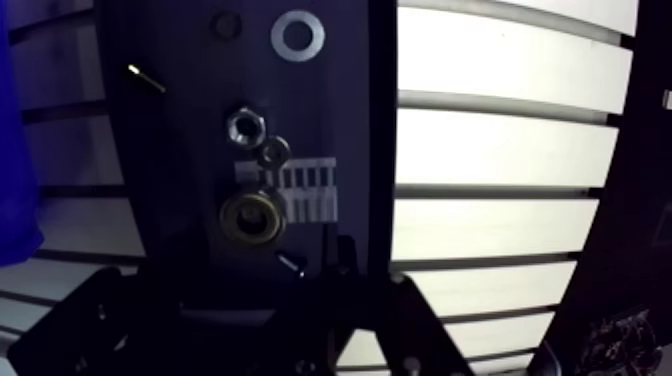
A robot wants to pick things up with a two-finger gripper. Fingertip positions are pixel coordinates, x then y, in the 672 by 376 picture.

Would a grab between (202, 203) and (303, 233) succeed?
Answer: Yes

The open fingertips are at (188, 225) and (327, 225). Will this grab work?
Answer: Yes

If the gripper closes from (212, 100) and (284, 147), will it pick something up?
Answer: Yes

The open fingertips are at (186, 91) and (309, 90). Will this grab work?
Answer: No

